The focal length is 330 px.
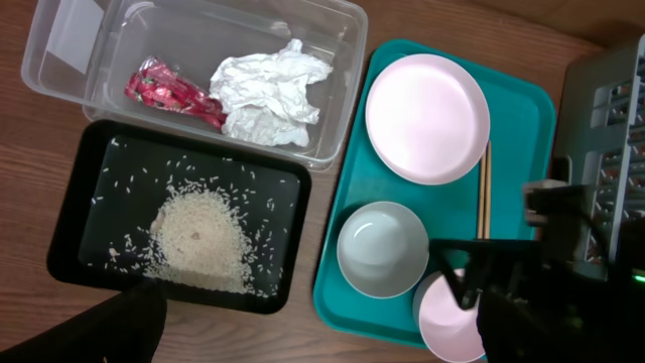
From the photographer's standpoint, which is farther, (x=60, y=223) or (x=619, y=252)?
(x=60, y=223)

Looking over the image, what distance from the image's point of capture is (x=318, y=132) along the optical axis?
45.0cm

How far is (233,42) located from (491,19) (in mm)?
401

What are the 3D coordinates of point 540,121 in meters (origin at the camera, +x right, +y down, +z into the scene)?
(0.343, -0.097, 0.512)

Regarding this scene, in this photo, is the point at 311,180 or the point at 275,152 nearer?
the point at 275,152

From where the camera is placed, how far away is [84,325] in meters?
0.065

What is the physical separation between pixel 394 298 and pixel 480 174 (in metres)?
0.223

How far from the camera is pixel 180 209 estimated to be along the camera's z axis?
416mm

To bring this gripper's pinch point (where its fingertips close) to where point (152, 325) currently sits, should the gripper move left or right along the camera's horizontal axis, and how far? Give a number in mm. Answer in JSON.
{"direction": "left", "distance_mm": 45}

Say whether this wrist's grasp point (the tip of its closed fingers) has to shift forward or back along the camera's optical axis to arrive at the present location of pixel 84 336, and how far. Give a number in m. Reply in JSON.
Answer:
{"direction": "back", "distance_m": 0.032}

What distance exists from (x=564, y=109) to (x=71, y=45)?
68.0cm

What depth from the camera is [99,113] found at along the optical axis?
15.51 inches

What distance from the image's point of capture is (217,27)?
1.436ft

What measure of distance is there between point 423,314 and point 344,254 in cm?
13.3

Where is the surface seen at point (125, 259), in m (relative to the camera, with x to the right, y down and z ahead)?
(-0.245, 0.095, 0.402)

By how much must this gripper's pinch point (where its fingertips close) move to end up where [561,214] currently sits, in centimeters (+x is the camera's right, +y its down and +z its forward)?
(20.2, -0.7, 17.9)

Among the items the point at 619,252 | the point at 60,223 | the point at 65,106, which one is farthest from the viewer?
the point at 65,106

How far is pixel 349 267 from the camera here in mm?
437

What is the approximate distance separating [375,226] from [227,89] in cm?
26.2

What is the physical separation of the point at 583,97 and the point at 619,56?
0.063 metres

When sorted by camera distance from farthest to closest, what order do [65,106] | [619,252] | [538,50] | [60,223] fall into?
[538,50] → [65,106] → [60,223] → [619,252]

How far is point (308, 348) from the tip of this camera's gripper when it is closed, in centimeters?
39.0

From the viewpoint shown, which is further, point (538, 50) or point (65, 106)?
point (538, 50)

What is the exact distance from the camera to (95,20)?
0.379 m

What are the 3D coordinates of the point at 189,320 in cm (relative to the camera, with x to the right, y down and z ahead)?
(-17.0, 17.5, 41.4)

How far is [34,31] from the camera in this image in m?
0.308

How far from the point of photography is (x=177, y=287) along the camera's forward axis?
0.409 meters
